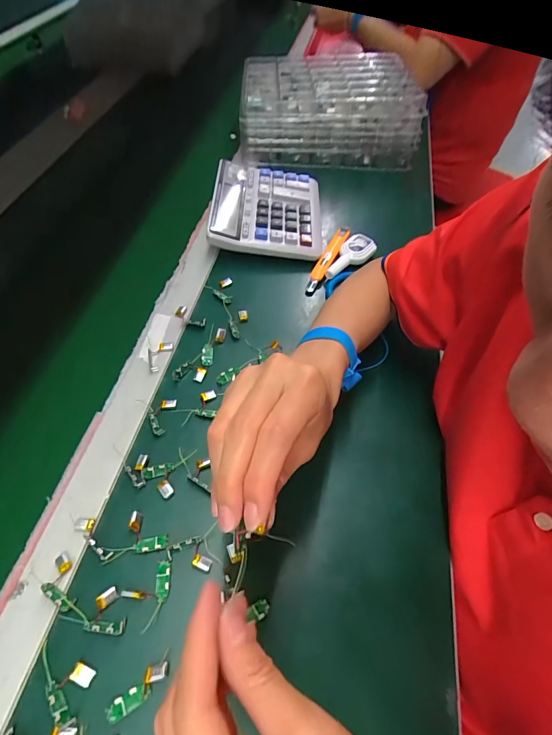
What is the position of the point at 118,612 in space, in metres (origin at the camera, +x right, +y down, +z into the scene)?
(-0.119, 0.186, 0.298)

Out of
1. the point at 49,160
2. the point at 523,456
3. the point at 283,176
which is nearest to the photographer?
the point at 523,456

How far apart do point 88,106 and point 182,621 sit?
2.632 feet

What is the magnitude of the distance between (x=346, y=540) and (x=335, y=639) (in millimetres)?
73

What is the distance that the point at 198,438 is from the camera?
0.38 meters

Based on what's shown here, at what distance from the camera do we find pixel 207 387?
1.365 feet

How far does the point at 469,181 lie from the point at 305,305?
0.80m

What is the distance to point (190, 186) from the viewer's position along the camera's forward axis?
1120mm

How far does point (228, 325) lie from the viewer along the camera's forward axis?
1.488 ft

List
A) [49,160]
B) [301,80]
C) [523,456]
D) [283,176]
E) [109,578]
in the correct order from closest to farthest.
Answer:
[523,456] → [109,578] → [283,176] → [301,80] → [49,160]

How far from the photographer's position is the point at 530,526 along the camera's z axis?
0.904 ft

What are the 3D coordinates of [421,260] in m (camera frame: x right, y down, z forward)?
(0.132, -0.098, 0.356)

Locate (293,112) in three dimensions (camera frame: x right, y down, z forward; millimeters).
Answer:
(27, -393, 603)

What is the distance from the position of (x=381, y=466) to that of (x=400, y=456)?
0.02 meters

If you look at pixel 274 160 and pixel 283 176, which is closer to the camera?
pixel 283 176

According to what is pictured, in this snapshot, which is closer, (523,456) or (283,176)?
(523,456)

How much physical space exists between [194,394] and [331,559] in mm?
205

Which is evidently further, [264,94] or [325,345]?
[264,94]

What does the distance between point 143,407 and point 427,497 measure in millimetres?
287

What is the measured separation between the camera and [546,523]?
26.4cm

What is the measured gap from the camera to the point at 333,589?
0.32 m

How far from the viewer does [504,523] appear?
29.7 cm

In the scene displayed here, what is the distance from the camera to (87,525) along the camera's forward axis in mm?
333
